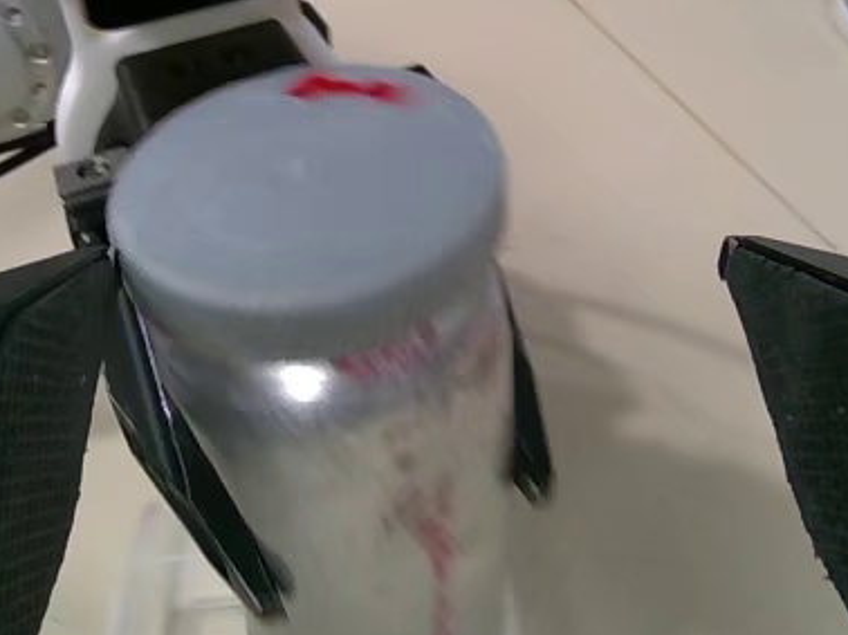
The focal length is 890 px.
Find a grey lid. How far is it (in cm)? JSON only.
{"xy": [297, 216], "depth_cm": 9.7}
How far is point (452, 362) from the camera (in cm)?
10.1
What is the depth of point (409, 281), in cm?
9.2
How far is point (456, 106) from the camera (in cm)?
11.2
